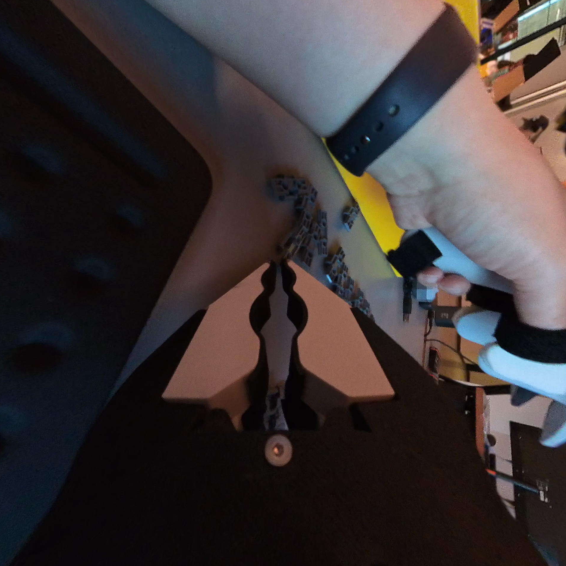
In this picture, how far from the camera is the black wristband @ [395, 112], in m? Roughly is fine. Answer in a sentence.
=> In this image, the depth of the black wristband @ [395, 112] is roughly 0.09 metres.
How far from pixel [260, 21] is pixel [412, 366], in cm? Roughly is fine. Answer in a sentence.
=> The segment joining pixel [412, 366] and pixel [260, 21] has a length of 13 centimetres.
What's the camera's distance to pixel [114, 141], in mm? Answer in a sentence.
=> Measured from the camera, pixel [114, 141] is 78 millimetres away.
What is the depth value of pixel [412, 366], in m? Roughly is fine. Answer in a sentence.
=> The estimated depth of pixel [412, 366] from the camera is 0.07 metres.
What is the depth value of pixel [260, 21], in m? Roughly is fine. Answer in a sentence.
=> The depth of pixel [260, 21] is 0.09 metres.
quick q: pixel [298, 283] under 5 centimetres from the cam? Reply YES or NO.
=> NO
